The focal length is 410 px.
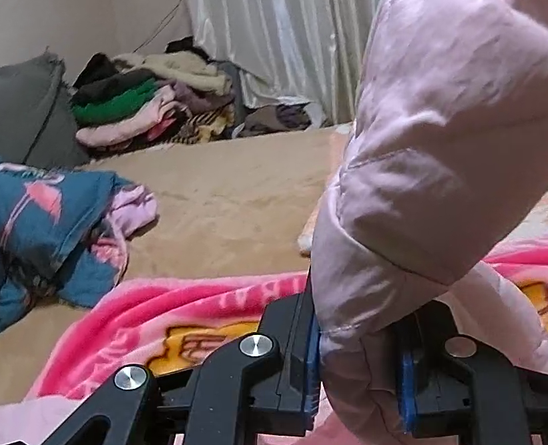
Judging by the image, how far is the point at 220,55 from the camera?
2538mm

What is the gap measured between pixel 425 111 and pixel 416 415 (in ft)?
0.18

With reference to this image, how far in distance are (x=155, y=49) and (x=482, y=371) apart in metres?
2.98

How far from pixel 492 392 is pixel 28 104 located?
2.13 metres

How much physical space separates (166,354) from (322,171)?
0.76 meters

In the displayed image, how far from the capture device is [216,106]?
2.39m

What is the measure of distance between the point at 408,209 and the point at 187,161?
1582 millimetres

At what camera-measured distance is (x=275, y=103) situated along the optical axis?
2524 mm

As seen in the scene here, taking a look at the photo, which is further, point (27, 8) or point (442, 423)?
point (27, 8)

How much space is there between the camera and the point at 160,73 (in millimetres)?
2140

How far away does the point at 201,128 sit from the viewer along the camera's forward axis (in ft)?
7.25

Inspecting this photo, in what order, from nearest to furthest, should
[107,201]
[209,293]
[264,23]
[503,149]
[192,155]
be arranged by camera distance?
[503,149] → [209,293] → [107,201] → [192,155] → [264,23]

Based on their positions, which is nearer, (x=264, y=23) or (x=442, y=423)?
(x=442, y=423)

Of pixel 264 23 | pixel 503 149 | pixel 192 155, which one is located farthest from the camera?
pixel 264 23

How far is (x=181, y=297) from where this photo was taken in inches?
27.03

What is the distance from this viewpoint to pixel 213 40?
2502 mm

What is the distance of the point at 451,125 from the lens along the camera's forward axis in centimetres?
6.1

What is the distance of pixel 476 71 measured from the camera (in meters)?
0.06

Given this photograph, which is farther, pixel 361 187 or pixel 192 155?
pixel 192 155

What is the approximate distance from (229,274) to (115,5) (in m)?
2.71

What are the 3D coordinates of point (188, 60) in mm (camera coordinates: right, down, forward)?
(-559, -969, 2354)

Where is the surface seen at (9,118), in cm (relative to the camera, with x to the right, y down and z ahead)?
(-125.3, -41.2, 156.7)

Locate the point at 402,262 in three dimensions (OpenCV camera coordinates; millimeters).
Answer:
(24, 8, 74)
